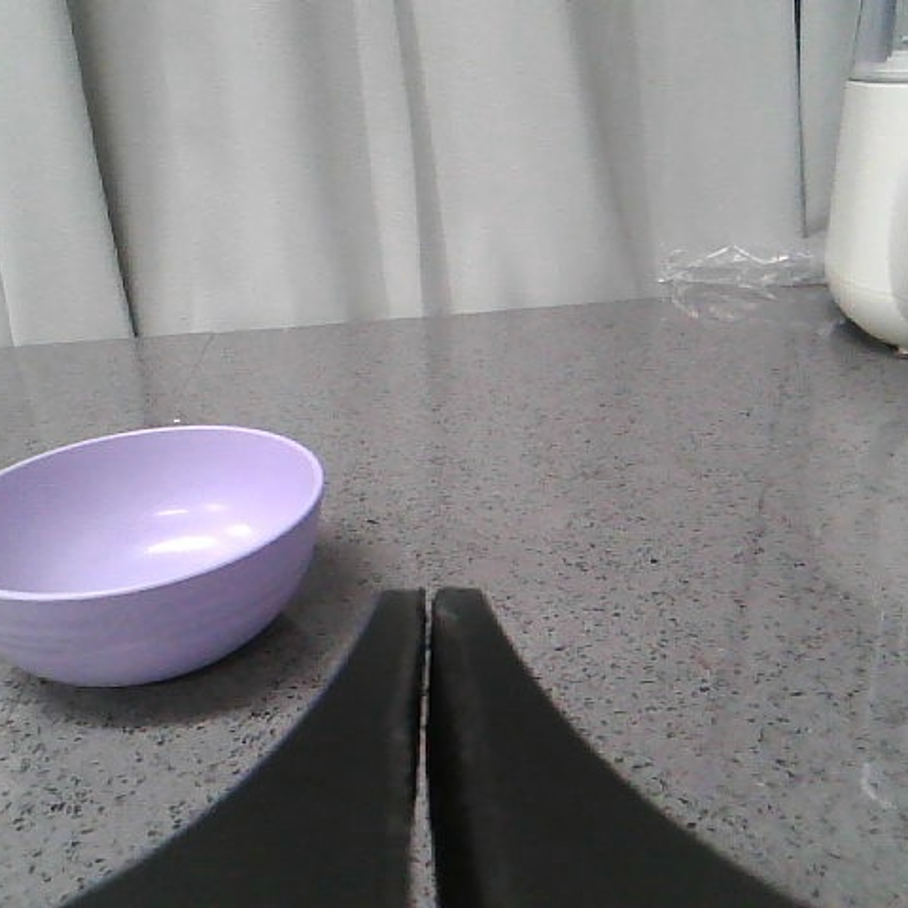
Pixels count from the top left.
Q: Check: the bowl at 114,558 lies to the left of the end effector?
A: yes
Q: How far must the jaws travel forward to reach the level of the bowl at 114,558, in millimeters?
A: Estimated 229 millimeters.
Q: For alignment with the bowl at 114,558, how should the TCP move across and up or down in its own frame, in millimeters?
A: It's 122 millimeters left and 112 millimeters down in the gripper's frame.
